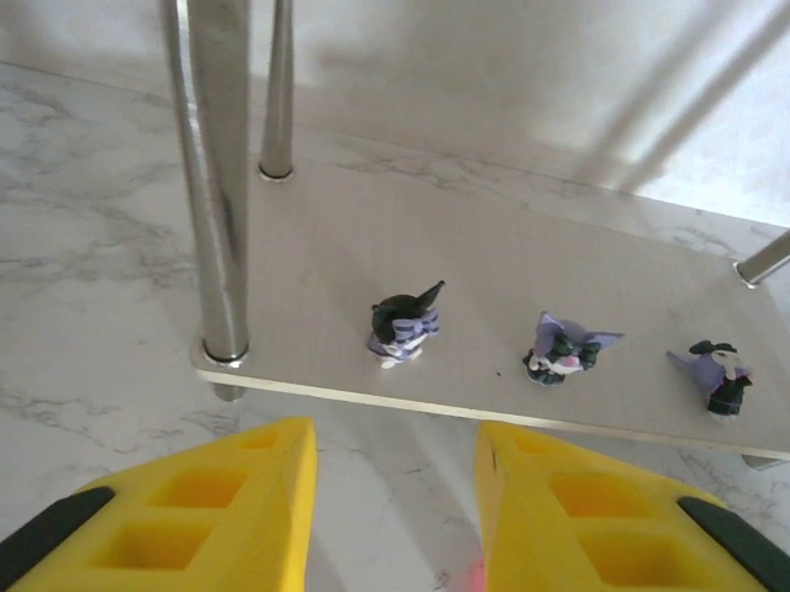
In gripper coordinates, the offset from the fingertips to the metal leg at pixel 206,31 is 2.1 inches to the left, 2.8 inches up and 3.1 inches forward.
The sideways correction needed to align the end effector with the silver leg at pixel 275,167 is 3.9 inches to the left.
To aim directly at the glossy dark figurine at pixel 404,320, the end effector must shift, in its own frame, down.
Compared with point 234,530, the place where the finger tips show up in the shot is higher.
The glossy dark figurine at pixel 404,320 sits 7.2 inches from the gripper's fingertips.
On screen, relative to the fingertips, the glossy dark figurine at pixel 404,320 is higher.
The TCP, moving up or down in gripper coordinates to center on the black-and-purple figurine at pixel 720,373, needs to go 6.0 inches down.
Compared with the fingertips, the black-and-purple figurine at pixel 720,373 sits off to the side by 9.3 inches to the right.
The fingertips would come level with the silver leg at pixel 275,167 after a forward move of 12.0 inches.
